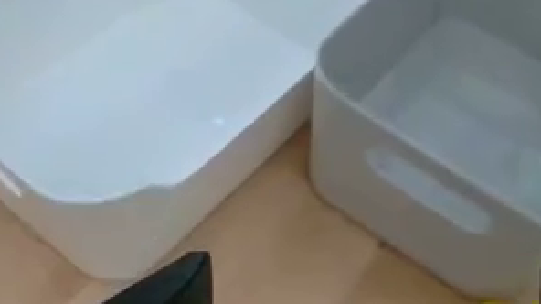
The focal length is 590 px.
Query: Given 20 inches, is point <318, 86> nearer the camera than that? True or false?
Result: True.
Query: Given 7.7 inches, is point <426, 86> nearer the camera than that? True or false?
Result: False.
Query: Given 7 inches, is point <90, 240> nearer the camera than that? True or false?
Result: False.
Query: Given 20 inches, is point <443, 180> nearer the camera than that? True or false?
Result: True.
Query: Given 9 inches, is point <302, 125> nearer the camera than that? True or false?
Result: False.
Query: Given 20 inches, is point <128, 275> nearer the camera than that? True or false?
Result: True.
